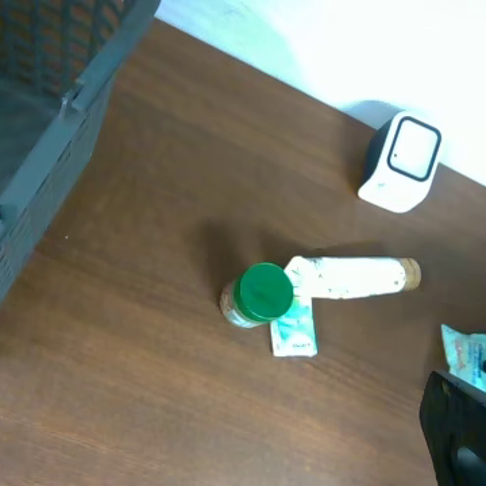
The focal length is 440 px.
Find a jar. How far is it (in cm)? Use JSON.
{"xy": [257, 294], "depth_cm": 50.1}
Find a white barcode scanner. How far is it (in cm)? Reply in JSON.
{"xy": [407, 141], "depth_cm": 64.1}
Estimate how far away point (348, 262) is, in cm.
60.0
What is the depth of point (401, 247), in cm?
67.6
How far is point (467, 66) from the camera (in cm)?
59.5
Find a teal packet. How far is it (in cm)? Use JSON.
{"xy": [470, 348], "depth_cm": 65.0}
